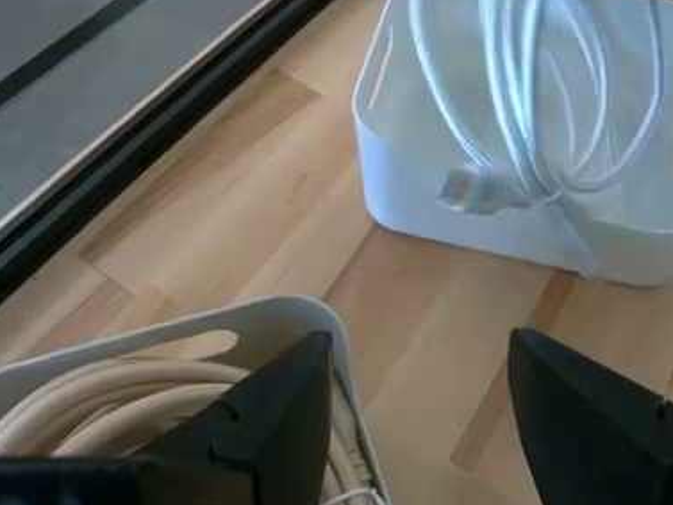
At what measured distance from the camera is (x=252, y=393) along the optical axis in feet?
0.26

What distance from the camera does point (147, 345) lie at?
0.685ft

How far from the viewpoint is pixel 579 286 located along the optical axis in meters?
0.30

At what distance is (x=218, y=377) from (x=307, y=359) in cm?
12.0

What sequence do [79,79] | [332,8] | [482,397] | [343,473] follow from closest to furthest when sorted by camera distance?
1. [343,473]
2. [482,397]
3. [332,8]
4. [79,79]

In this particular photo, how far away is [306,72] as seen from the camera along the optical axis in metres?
0.39

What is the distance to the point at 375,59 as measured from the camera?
288mm

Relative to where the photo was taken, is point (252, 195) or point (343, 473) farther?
point (252, 195)

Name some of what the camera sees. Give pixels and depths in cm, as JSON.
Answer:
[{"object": "beige bin", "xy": [268, 325], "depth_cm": 21.8}, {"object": "beige coil", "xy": [99, 414], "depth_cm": 18.3}]

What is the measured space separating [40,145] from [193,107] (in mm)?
1328

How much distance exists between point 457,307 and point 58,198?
8.81 inches

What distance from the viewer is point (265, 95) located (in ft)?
1.23

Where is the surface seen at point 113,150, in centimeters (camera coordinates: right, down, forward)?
(-12.8, -5.9, 34.1)

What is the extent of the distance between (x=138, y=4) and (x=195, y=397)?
6.292ft

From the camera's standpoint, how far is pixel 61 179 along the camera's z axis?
0.33 m

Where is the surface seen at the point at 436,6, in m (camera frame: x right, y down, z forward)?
(0.056, -0.138, 0.320)

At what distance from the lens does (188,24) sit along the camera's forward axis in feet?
5.78

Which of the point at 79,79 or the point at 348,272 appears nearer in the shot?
the point at 348,272
